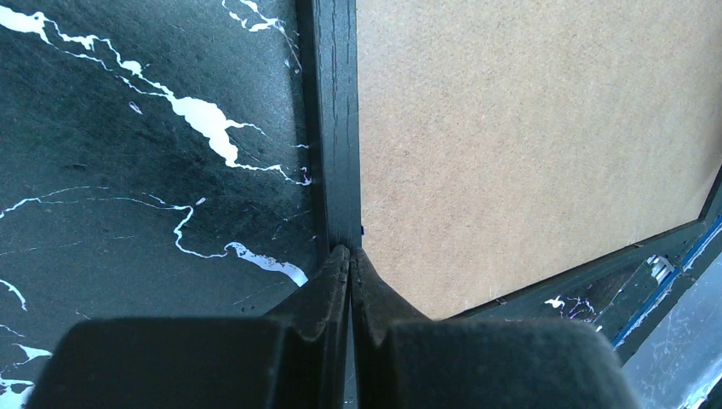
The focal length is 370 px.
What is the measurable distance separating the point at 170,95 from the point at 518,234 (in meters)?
0.18

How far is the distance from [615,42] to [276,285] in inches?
7.91

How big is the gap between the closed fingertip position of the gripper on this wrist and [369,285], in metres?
0.05

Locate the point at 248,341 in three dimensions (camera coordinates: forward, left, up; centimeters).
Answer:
(3.2, 0.9, -1.2)

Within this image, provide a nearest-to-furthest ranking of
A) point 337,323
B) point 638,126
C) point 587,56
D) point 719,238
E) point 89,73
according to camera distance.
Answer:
point 337,323 < point 89,73 < point 587,56 < point 638,126 < point 719,238

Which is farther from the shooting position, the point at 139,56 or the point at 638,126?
the point at 638,126

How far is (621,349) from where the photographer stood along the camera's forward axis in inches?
14.54

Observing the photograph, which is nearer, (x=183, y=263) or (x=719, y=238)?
(x=183, y=263)

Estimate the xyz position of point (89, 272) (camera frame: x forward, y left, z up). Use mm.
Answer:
(125, 91, -22)

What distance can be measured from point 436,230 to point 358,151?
61 millimetres

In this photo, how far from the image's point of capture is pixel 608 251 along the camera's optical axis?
0.850 ft

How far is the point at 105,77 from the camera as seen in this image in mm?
106

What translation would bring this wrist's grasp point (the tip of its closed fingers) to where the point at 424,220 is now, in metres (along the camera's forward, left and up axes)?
(0.021, -0.035, 0.012)

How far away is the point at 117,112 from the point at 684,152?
331 millimetres

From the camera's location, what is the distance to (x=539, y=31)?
6.16 inches

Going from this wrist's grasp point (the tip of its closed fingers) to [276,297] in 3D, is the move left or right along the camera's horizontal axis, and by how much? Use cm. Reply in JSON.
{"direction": "left", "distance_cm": 3.2}

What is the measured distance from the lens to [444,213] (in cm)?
17.5

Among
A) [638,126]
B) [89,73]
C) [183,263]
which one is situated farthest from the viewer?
[638,126]

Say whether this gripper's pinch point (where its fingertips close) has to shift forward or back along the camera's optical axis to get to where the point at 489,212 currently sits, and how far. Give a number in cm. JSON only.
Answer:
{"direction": "forward", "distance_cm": 3.9}

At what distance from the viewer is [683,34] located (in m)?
0.20

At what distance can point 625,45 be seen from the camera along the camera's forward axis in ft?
0.60

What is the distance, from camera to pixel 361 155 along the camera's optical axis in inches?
5.66

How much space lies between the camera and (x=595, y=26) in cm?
16.9

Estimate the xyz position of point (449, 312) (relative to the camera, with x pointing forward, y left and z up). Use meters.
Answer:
(0.207, -0.054, -0.059)

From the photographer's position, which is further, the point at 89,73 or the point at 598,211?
the point at 598,211

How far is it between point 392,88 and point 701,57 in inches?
8.29

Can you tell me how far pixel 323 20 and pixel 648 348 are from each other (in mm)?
496
